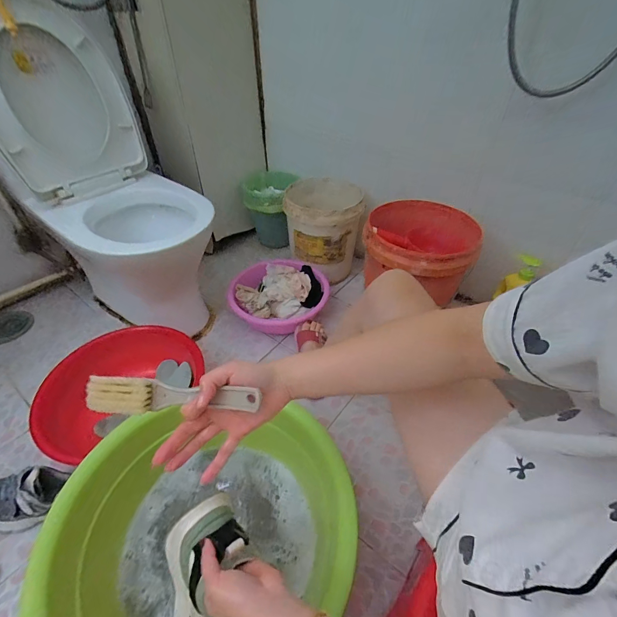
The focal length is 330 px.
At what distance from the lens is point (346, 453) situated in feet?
2.612

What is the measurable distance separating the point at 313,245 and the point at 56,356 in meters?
0.880

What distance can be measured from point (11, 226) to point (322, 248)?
0.987 meters

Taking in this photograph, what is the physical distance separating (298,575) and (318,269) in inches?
35.26

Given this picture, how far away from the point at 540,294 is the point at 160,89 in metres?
1.202

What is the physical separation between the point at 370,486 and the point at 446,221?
777 mm

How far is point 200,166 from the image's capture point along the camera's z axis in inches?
46.67

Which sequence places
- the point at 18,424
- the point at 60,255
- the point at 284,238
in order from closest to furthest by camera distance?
1. the point at 18,424
2. the point at 60,255
3. the point at 284,238

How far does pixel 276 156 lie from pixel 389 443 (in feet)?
3.951

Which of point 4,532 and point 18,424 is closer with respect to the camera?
point 4,532

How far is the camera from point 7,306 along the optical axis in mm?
1092

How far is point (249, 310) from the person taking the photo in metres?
1.038

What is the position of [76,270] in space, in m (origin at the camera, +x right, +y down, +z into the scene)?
(-0.812, -0.132, 1.160)

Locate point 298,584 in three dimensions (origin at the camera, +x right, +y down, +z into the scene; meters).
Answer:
(-0.017, 0.482, 0.576)

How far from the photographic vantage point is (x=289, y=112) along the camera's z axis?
3.806 feet

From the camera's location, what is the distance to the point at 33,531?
660mm

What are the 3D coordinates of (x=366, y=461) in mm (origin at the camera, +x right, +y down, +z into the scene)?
(136, 361, 779)

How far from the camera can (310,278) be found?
3.803 ft

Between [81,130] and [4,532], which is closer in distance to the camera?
[4,532]

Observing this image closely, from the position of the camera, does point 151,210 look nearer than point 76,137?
No

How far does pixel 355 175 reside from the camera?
44.04 inches

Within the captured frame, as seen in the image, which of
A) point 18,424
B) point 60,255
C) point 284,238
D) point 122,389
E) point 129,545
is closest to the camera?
point 122,389

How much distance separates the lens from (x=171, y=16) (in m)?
0.838
